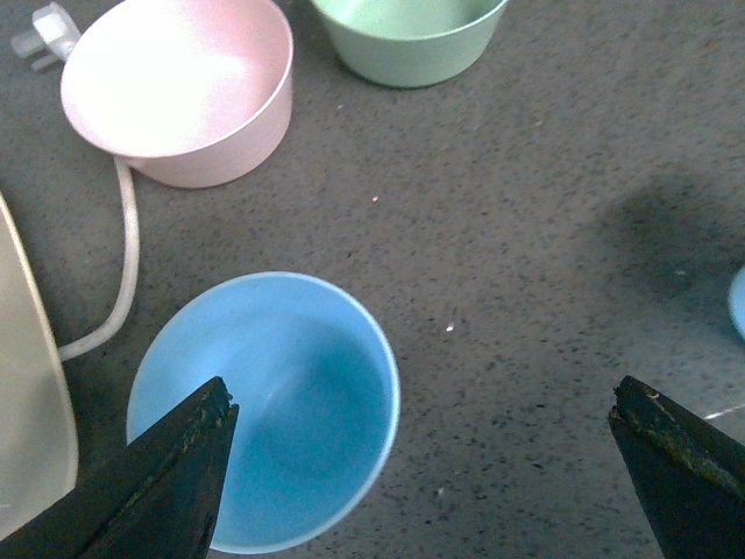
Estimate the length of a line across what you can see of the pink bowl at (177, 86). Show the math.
True size ≈ 11.4 cm
Opposite edges: (62, 93), (291, 93)
Size in pixels = 291 − 62 = 229 px
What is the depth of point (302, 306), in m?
0.166
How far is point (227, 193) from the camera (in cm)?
26.2
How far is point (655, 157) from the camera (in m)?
0.249
